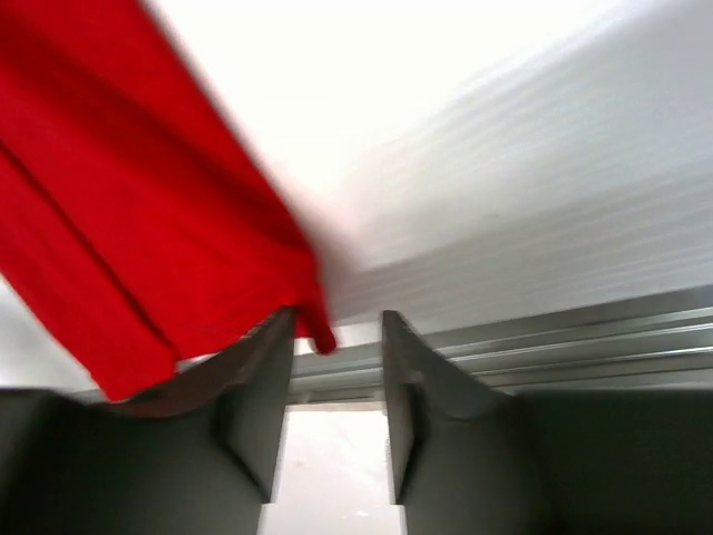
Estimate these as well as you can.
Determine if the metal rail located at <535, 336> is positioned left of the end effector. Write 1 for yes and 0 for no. 0
